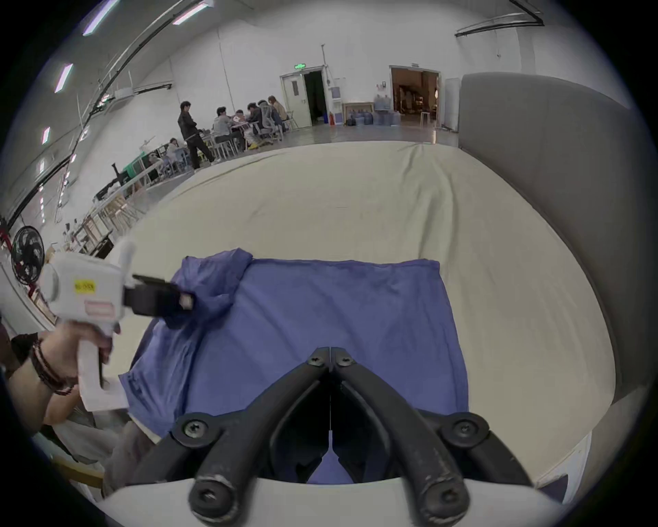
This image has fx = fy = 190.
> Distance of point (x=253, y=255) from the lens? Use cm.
I'd say 39.3 centimeters.
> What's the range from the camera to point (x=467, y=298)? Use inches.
I'd say 10.2 inches.
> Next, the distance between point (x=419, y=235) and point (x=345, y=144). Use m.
Just about 0.890 meters.
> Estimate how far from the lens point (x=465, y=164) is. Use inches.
It's roughly 26.6 inches from the lens.
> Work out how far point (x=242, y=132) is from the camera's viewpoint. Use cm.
Maybe 376.0 centimeters.
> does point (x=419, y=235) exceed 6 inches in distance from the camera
yes
